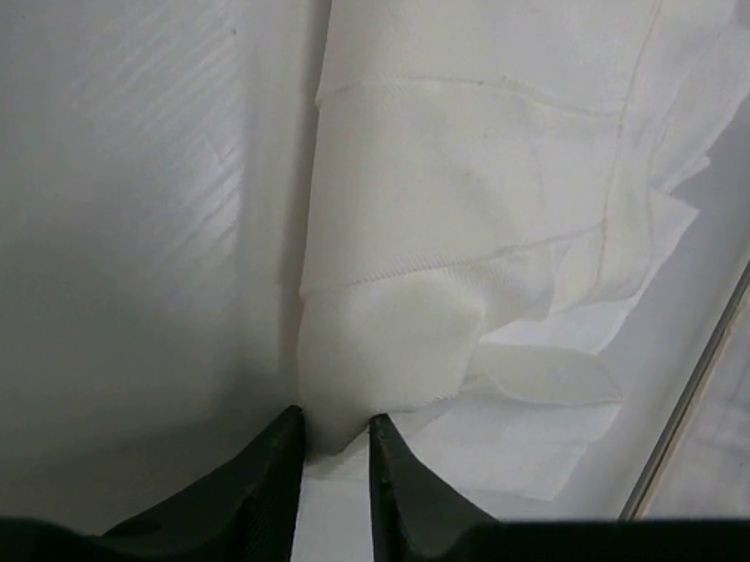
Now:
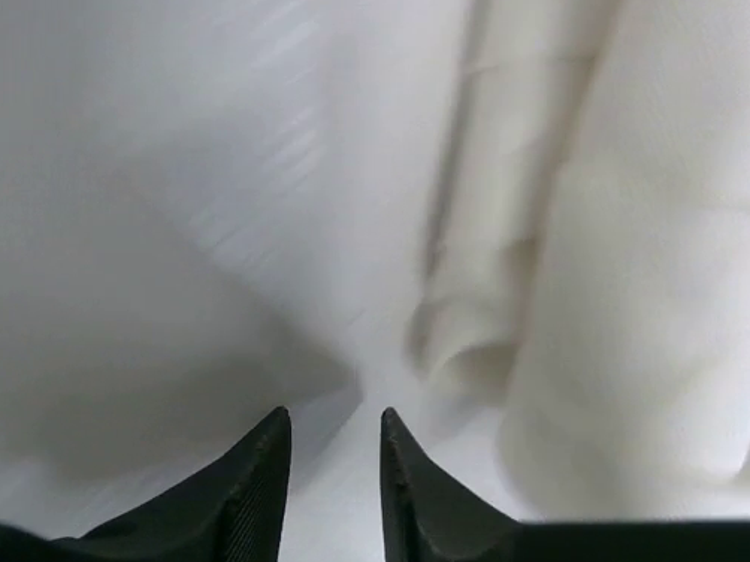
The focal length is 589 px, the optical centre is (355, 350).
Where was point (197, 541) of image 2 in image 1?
on the gripper
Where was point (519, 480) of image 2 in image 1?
hidden
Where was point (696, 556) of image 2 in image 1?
on the gripper
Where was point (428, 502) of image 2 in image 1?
on the gripper
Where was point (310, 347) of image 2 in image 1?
hidden
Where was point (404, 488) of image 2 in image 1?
on the gripper
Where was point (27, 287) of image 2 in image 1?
out of view
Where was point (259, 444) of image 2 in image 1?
on the gripper
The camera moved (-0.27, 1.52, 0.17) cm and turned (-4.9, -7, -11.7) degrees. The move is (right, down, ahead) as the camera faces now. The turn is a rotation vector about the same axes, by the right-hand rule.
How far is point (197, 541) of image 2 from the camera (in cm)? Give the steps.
Same point in image 1: it moves with the camera, so can't triangulate
Depth ≈ 6.8 cm
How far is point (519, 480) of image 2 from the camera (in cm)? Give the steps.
Same point in image 1: hidden, so can't triangulate
Depth ≈ 16.3 cm
